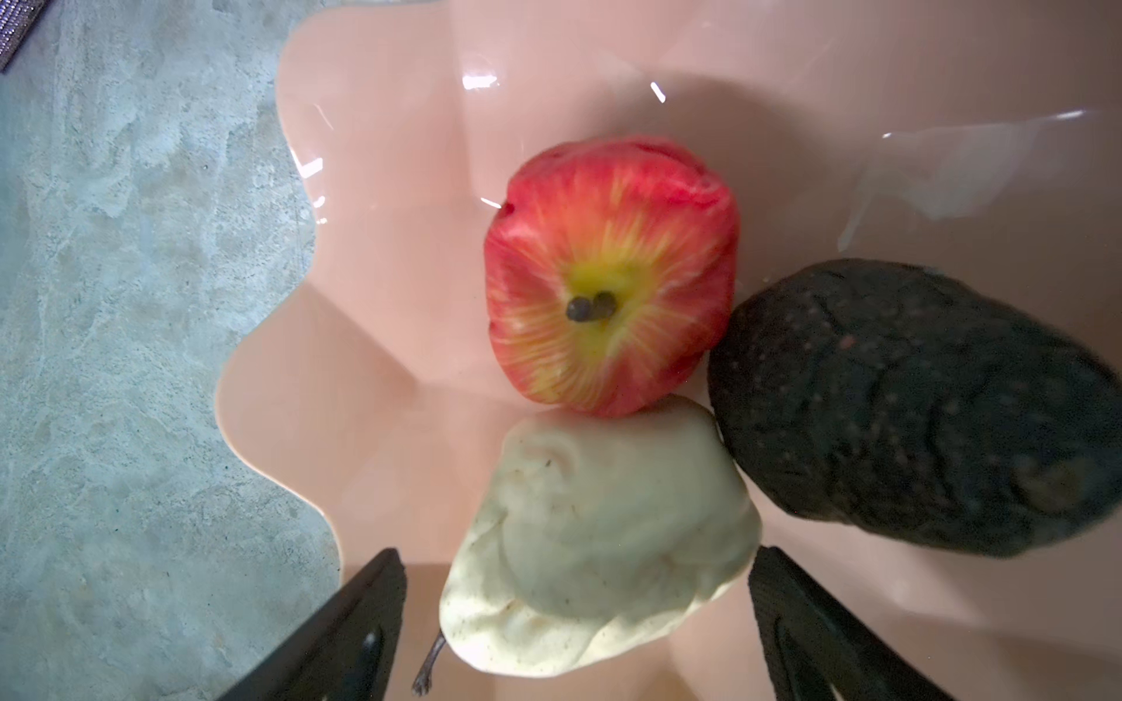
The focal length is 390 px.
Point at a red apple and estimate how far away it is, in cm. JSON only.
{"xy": [614, 273], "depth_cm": 8.2}
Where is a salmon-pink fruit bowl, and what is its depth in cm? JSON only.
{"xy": [376, 182], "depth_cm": 12.4}
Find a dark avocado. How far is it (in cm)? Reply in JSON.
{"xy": [910, 401], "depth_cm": 6.3}
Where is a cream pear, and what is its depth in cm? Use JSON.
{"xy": [608, 516], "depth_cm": 8.8}
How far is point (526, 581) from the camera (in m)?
0.091
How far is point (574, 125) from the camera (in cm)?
12.6
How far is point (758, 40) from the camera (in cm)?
10.4
